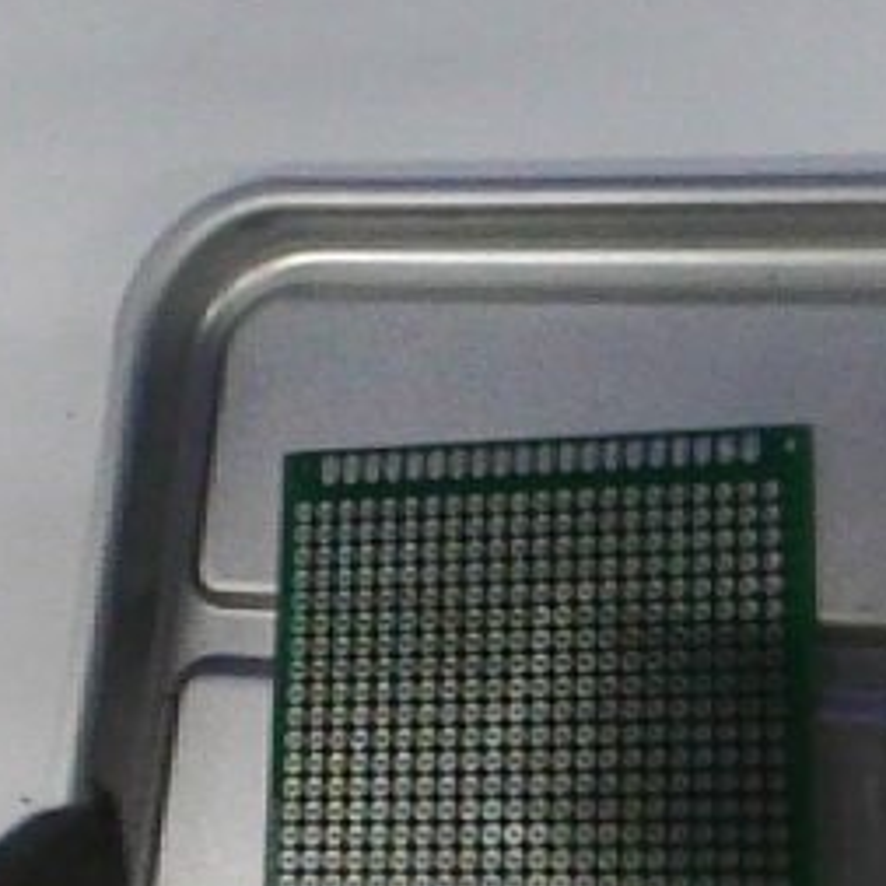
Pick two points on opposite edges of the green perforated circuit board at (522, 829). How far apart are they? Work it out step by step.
Actual size ~ 6.0 cm
Edge pixels: (271, 829), (810, 829)
Size in the image = 810 - 271 = 539 px
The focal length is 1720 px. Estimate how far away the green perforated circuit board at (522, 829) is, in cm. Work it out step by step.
Depth = focal length * actual size / size in the image = 1720 * 6.0 / 539 = 19.1 cm
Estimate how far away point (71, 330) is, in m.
0.216
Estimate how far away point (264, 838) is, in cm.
19.1
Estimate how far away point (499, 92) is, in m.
0.209
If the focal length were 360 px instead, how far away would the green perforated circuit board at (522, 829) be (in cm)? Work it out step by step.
Depth = focal length * actual size / size in the image = 360 * 6.0 / 539 = 4.0 cm
